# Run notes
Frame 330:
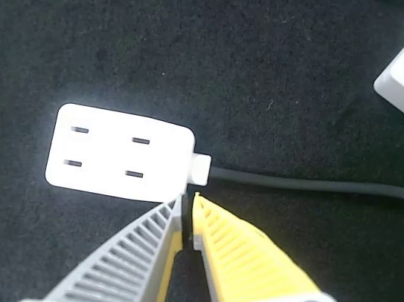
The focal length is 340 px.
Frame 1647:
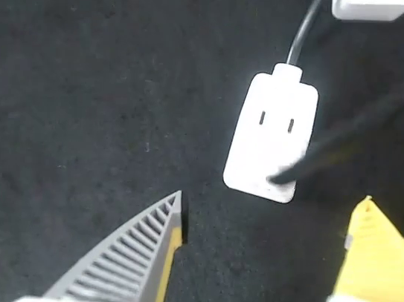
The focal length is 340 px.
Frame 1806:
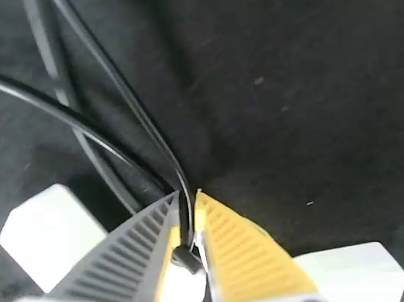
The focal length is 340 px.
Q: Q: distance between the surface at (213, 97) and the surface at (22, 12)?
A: 0.062 m
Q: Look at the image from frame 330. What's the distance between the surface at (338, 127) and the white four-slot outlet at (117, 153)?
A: 0.087 m
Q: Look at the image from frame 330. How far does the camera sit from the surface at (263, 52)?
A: 0.138 m
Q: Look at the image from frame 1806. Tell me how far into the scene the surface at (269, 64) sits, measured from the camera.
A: 0.108 m
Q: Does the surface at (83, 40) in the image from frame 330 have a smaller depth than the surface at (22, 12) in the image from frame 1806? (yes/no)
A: no
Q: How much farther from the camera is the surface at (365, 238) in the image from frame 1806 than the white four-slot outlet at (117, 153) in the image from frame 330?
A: 0.021 m
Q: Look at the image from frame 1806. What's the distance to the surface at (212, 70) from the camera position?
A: 0.108 m
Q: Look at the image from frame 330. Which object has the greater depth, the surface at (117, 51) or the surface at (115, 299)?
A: the surface at (117, 51)
